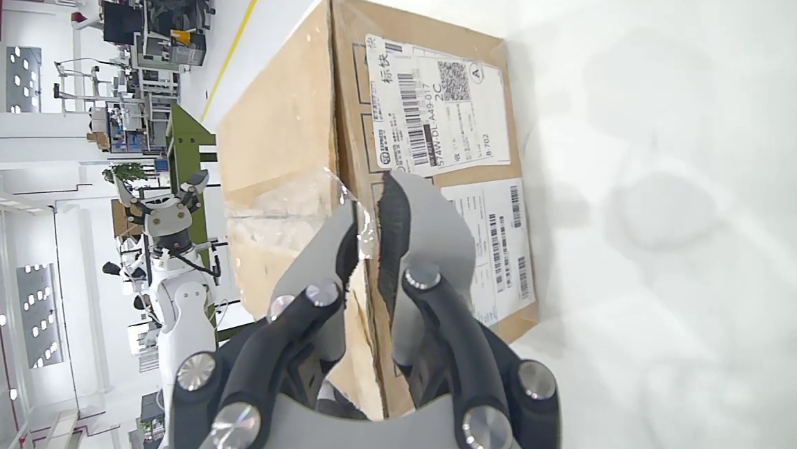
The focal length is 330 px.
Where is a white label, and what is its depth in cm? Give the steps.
Position in the image: (439, 108)
Edges: (433, 51), (444, 172)
Span in the image = sqrt((444 - 433)**2 + (172 - 51)**2) = 121 px
True span ~ 8.2 cm
Distance from the camera = focal length * true span / span in the image = 330 * 8.2 / 121 = 22.4 cm
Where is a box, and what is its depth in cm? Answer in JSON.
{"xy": [313, 114], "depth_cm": 19.6}
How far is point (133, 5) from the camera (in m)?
3.743
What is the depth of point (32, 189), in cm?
510.9
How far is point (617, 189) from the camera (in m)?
0.210
